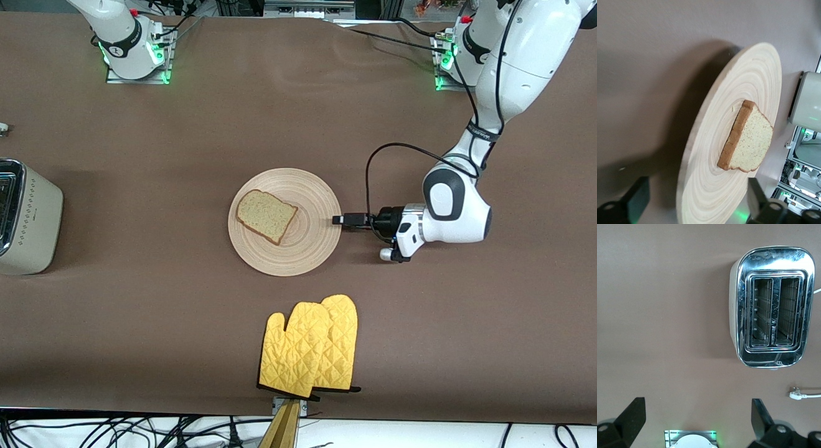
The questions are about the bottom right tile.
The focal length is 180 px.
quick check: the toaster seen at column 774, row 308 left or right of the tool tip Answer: right
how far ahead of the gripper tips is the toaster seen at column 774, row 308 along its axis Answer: Roughly 8.1 inches.
